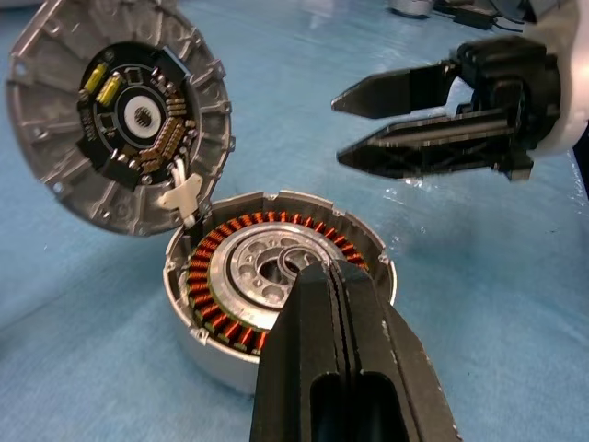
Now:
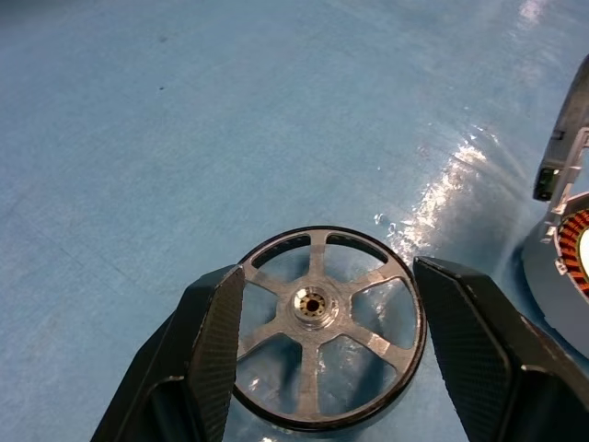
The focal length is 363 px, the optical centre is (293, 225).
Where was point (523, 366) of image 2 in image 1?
on the gripper
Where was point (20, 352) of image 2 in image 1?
out of view
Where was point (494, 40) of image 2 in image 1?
[271, 95]
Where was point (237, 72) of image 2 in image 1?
out of view
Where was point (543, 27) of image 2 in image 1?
[322, 85]
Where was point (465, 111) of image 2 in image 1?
hidden
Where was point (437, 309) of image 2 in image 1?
on the gripper
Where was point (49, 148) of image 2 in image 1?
out of view
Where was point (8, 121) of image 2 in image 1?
out of view
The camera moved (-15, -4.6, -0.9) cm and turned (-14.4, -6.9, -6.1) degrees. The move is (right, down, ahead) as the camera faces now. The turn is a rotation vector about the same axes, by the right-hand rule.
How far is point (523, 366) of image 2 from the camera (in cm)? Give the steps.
Match in image 1: it moves with the camera, so can't triangulate
Estimated depth ≈ 6.0 cm
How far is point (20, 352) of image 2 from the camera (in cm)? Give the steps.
Match in image 1: out of view, so can't triangulate
Estimated depth ≈ 15.3 cm
